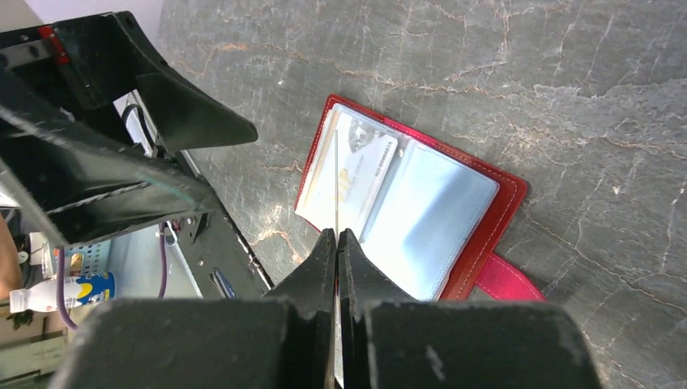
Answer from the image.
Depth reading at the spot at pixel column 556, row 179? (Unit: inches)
6.6 inches.
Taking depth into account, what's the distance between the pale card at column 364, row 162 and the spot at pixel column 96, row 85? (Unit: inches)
7.0 inches.
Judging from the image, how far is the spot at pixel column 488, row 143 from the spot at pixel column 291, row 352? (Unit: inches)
7.1 inches.
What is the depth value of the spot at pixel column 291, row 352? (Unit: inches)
1.6 inches.
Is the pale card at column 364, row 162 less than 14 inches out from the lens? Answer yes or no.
Yes.
